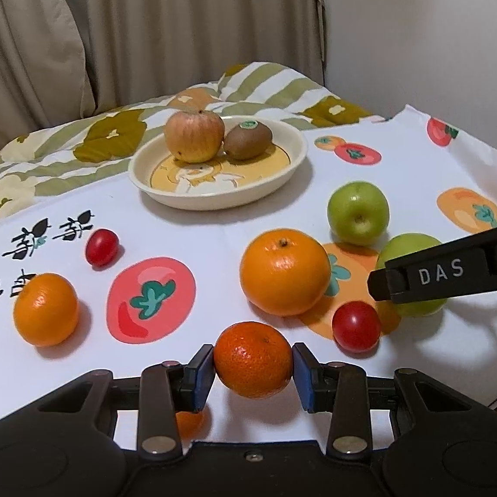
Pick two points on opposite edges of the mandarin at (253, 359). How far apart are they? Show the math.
Real span ~ 3.4 cm
Edge pixels: (253, 321), (253, 399)
Apparent span = 399 - 321 = 78 px
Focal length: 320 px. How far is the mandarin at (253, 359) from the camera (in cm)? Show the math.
Depth = focal length * real span / apparent span = 320 * 3.4 / 78 = 13.9 cm
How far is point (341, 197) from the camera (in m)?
0.24
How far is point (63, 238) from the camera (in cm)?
30.7
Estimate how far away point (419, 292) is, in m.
0.11
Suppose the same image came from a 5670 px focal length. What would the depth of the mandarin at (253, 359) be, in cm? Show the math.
Depth = focal length * real span / apparent span = 5670 * 3.4 / 78 = 247.2 cm
